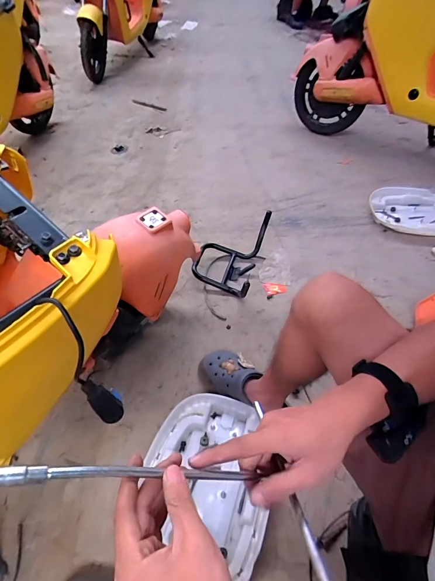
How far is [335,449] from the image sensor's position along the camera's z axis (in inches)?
12.45

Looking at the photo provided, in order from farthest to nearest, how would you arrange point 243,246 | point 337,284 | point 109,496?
point 243,246, point 109,496, point 337,284

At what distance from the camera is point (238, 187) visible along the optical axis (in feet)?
4.831

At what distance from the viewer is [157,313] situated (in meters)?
0.741

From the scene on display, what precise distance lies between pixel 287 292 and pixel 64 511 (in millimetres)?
795

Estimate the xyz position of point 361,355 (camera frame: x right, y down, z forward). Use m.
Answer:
(0.189, 0.086, 0.434)

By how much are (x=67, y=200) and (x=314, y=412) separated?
4.636ft

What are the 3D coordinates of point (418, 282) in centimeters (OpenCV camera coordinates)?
(65.8, -2.8, 107.8)

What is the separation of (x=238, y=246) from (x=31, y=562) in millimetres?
984

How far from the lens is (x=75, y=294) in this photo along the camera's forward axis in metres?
0.367

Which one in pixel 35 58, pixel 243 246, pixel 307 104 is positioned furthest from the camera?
pixel 307 104

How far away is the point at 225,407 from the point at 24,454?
0.471m

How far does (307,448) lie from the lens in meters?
0.313

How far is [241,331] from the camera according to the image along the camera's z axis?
97.3 cm

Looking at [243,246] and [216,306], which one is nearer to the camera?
[216,306]

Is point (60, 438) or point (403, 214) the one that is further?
point (403, 214)

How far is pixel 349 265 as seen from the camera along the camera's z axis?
3.763 ft

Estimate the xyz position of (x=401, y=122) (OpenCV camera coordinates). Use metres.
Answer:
(1.055, -0.961, 1.887)

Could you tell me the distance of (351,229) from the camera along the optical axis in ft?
4.222

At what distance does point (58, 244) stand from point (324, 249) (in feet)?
3.318

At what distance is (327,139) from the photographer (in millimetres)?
1892

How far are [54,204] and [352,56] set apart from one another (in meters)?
1.611

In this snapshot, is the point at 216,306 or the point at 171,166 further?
the point at 171,166
